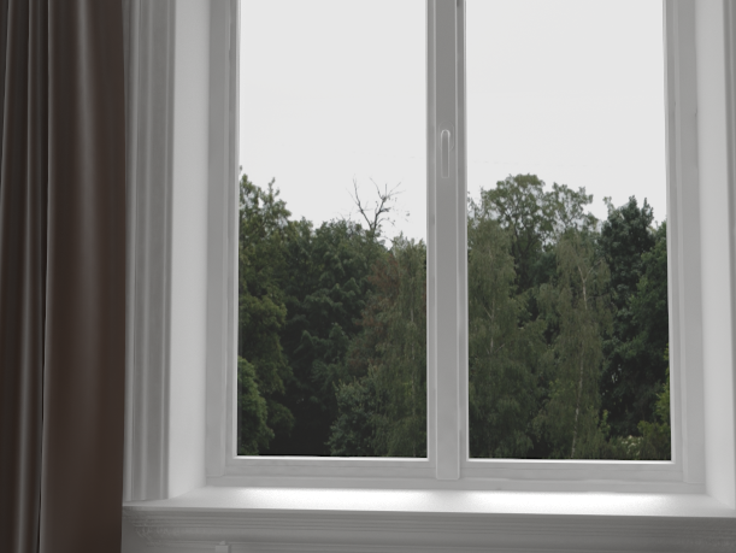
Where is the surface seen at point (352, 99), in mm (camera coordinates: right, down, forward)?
(-37, -417, 2527)

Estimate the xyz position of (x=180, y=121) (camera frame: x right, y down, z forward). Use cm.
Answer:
(-40, -33, 228)

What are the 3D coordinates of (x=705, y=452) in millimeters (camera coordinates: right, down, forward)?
(727, 380, 2314)

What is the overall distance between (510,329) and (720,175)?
0.57 m

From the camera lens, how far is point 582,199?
244 centimetres

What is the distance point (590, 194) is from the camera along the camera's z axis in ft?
8.02

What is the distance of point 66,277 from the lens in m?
2.05

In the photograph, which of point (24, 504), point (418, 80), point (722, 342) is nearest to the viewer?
point (24, 504)

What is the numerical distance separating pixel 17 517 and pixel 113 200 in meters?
0.64

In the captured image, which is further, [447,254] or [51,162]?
[447,254]

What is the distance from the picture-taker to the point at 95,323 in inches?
80.2

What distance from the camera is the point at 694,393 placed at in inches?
92.3

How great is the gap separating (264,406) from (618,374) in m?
0.81

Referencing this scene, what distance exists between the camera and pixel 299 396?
8.12ft

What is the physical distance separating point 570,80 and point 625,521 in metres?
1.04

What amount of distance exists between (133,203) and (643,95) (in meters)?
1.17

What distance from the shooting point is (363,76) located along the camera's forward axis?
2.53m

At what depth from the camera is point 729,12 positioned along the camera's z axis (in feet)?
6.96

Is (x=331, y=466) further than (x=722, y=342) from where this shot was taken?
Yes

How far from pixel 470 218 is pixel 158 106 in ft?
2.46

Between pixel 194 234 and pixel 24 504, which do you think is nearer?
pixel 24 504

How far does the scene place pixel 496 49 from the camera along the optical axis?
8.20 feet

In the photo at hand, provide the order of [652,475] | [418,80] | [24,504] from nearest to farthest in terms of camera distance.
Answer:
1. [24,504]
2. [652,475]
3. [418,80]
